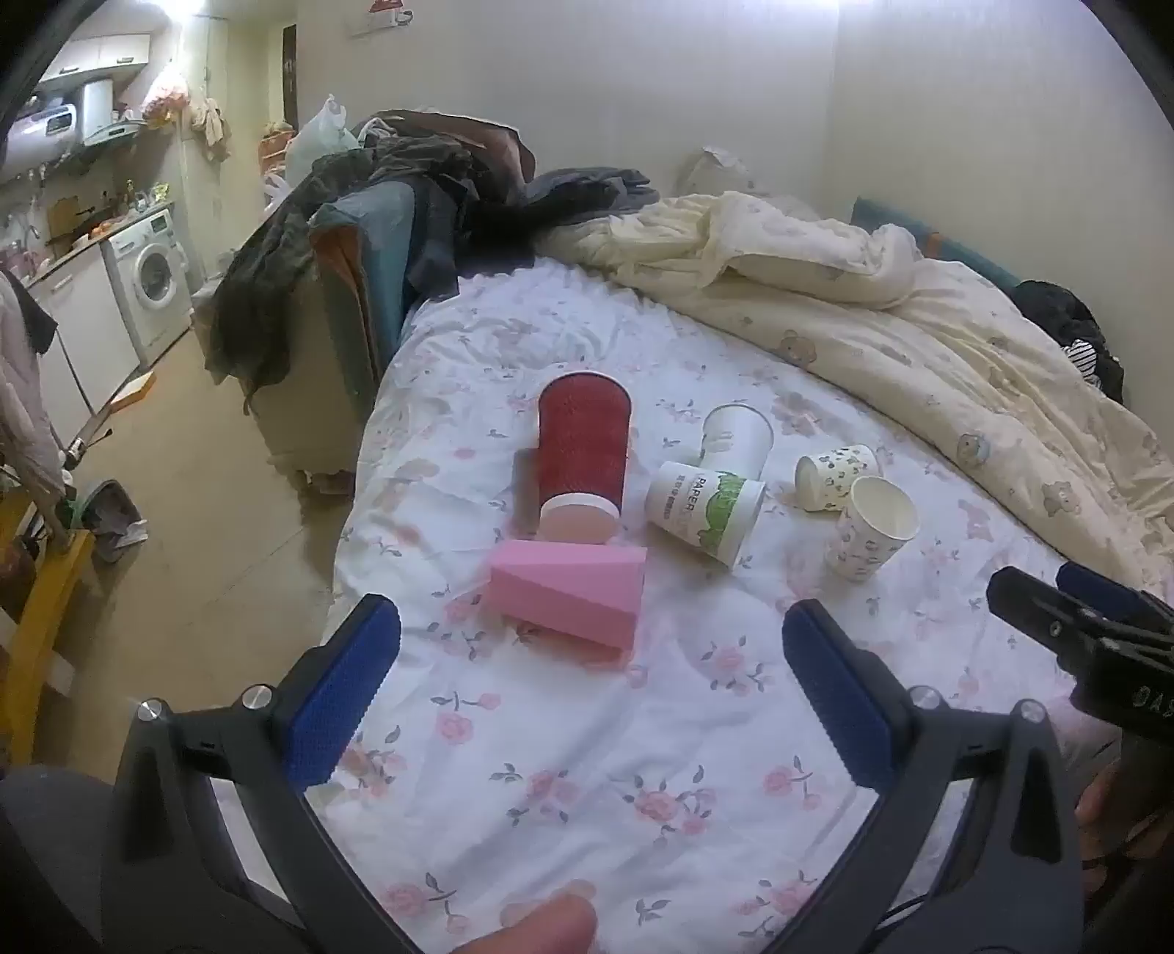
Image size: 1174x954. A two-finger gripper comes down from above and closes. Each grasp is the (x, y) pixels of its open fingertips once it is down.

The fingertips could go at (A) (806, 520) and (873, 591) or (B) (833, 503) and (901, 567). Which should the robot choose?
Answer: B

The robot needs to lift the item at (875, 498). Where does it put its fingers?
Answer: [[831, 503], [910, 561]]

